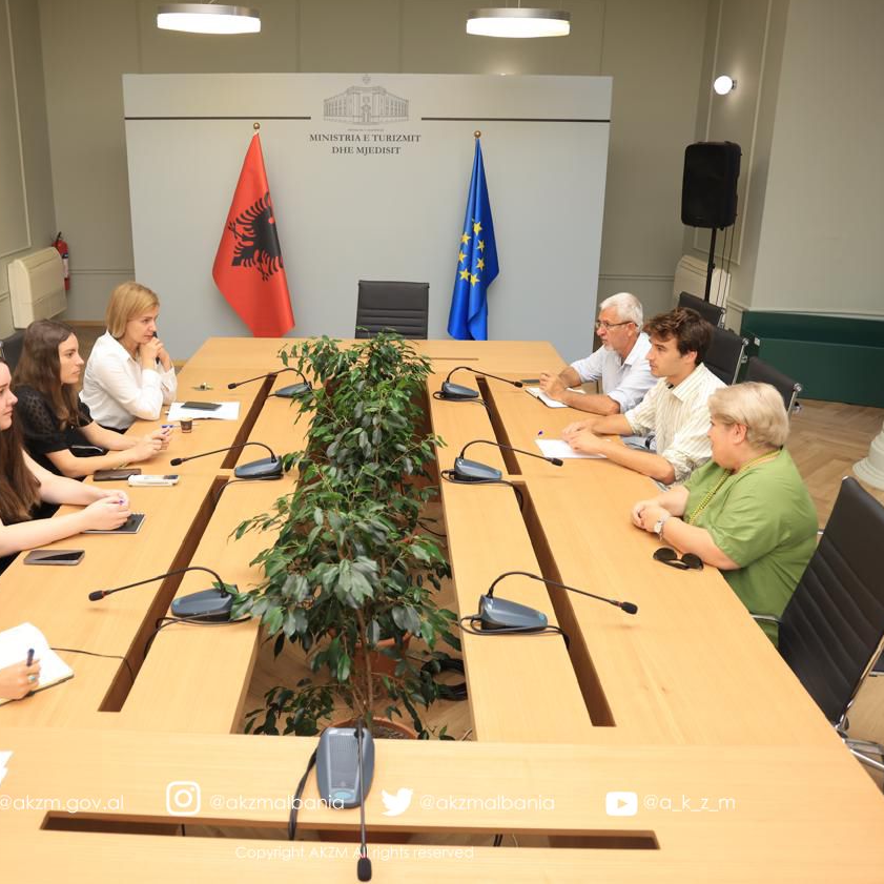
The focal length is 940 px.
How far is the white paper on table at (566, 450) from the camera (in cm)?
358.8
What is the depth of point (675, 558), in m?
2.613
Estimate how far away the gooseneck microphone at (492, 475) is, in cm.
321.9
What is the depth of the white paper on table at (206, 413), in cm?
396.3
